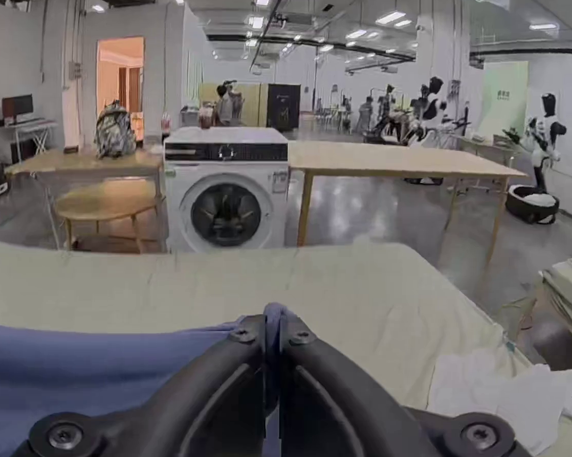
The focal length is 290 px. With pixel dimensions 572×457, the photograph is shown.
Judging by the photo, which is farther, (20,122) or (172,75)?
(172,75)

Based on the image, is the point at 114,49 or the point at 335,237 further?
the point at 114,49

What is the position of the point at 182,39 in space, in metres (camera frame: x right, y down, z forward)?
(-2.106, -3.842, 4.836)

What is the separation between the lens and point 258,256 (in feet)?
2.963

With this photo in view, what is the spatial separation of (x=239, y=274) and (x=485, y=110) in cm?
521.4

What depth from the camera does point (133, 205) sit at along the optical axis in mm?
1544

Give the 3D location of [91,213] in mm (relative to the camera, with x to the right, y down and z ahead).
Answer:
(-1079, -53, 1387)

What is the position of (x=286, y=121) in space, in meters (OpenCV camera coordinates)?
(0.036, -2.820, 7.358)

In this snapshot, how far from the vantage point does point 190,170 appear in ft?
4.137

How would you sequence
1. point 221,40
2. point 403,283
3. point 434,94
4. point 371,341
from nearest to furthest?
point 371,341, point 403,283, point 434,94, point 221,40

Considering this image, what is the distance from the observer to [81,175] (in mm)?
1240

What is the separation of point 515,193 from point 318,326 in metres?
3.705

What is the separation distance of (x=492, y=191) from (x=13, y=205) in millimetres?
6479

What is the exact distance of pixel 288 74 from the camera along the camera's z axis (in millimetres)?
6879

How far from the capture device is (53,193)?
4.807 ft

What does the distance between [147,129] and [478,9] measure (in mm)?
9468

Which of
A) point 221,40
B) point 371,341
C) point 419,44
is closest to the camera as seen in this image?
point 371,341

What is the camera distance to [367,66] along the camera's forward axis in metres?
6.630

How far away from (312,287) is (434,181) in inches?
149.66

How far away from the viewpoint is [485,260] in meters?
2.026

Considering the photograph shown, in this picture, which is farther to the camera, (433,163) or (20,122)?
(20,122)

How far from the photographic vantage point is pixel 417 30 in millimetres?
5237

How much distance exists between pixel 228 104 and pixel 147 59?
2044mm
